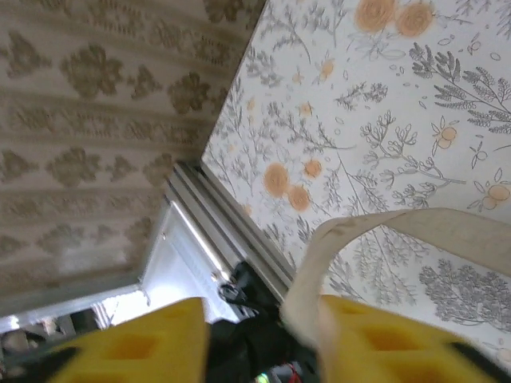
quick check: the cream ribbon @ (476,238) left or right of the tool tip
Right
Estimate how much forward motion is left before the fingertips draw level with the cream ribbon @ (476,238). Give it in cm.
About 13.2 cm
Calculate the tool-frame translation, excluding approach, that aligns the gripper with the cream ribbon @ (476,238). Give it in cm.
Right by 17.0 cm, then down by 6.4 cm
